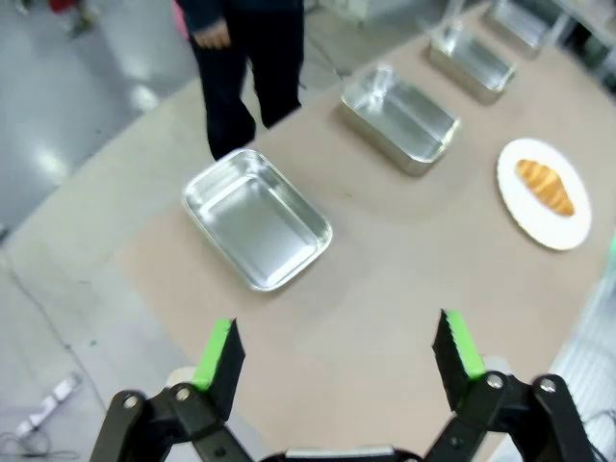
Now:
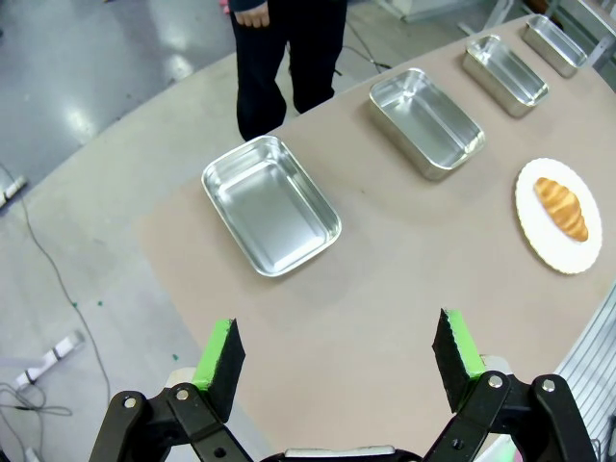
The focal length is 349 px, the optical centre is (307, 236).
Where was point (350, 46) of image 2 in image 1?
[312, 59]
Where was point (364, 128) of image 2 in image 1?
[339, 132]
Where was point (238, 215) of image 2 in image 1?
[224, 233]
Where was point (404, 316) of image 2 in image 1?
[406, 313]
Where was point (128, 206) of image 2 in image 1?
[109, 242]
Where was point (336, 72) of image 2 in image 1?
[300, 86]
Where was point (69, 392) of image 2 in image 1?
[74, 436]
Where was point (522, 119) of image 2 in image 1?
[493, 105]
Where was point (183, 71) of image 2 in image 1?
[150, 102]
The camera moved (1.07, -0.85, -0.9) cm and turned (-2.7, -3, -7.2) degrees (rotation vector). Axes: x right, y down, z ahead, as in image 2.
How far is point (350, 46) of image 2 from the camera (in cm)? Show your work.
In image 1: (312, 59)
Lens distortion: too large to triangulate
Estimated depth ~ 178.3 cm
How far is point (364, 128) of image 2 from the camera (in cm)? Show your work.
In image 1: (339, 132)
Lens distortion: small
With the camera's turn undone = (339, 132) rotated by (2.7, 3, 7.2) degrees = (372, 119)
Disparity in y = 119 - 128 = -9 px, too small to triangulate
Estimated depth ~ 55.1 cm
